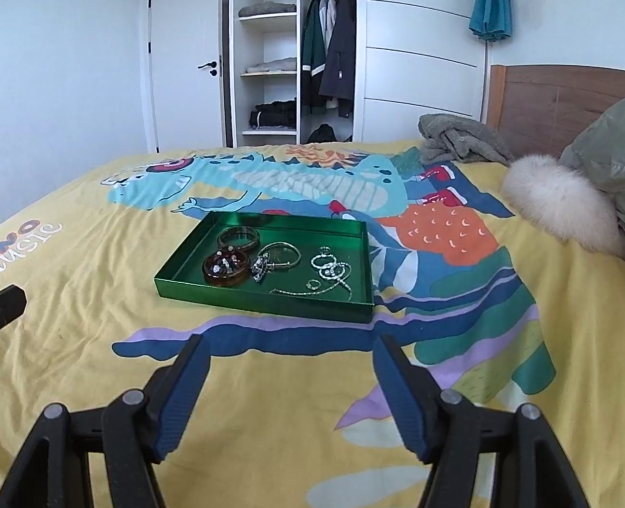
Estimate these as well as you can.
lens-to-pixel (384,15) distance - 115 cm
estimated depth of pixel (115,348) - 31 cm
deeper object, pixel (501,401) vs pixel (191,145) - Pixel (191,145)
